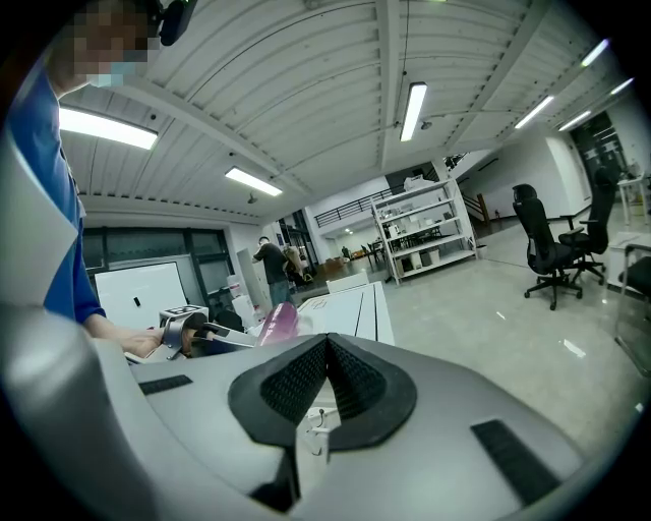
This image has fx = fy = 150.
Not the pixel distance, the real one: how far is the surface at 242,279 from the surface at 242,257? About 50 cm.
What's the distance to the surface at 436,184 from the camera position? About 271 cm.
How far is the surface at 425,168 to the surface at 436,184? About 418 cm.
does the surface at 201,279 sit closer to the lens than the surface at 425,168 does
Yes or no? Yes.
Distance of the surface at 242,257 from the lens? About 323 cm.
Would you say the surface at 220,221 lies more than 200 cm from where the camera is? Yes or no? Yes.
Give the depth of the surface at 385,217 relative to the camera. About 307 cm.
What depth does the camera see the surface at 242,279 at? About 327 cm.
